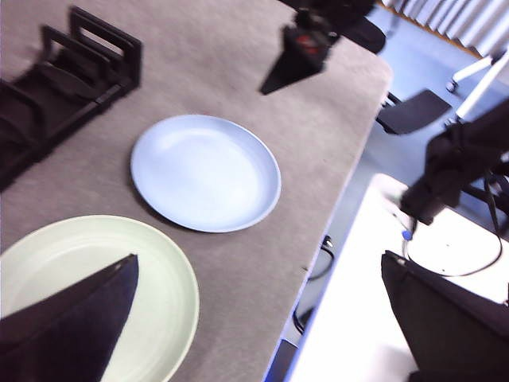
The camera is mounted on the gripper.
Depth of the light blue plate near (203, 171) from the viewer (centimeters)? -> I'd estimate 50.8 cm.
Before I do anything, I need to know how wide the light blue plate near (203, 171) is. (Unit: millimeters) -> I'd put it at 204 mm.
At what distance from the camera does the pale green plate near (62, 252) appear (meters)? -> 0.383 m, roughly.
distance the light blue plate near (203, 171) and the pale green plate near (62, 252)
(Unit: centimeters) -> Straight line: 20.2 cm.
